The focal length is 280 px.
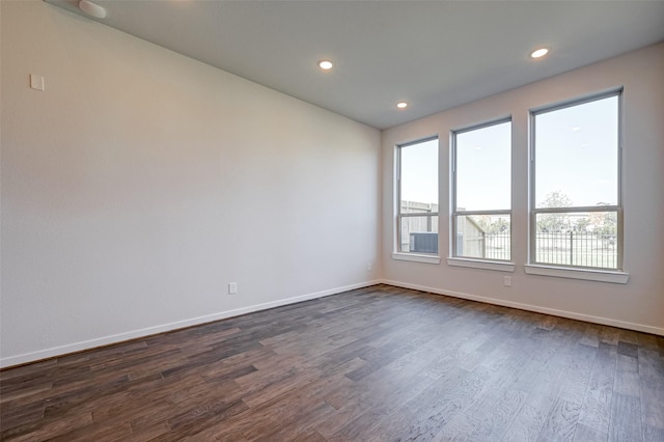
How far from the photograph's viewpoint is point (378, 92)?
12.7 ft

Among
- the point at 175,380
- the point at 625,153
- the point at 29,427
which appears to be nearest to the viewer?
the point at 29,427

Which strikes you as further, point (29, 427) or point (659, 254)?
point (659, 254)

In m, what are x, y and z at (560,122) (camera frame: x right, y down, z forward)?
(2.89, -1.24, 3.51)

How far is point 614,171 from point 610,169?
0.04 metres

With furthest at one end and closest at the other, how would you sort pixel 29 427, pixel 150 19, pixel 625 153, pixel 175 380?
pixel 625 153 → pixel 150 19 → pixel 175 380 → pixel 29 427

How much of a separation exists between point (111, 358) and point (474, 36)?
4.39 metres

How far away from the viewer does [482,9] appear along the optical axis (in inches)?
93.0

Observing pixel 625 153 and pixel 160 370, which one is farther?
pixel 625 153

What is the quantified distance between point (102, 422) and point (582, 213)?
4814mm

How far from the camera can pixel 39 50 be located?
2.30 meters

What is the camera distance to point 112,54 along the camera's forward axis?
2621 mm

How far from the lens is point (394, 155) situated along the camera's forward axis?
5246 millimetres

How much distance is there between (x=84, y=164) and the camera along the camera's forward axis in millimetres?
2494

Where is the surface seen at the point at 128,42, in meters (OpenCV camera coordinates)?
(-1.98, -1.74, 2.70)

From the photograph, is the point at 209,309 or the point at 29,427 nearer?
the point at 29,427

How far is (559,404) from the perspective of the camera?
68.6 inches

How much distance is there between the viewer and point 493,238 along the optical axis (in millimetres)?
4059

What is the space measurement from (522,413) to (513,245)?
8.62ft

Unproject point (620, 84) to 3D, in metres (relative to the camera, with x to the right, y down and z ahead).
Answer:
(3.14, -1.48, 3.02)

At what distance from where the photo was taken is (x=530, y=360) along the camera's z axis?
2.29 m

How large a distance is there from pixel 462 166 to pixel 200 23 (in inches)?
154

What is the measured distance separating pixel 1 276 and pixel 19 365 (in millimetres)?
722
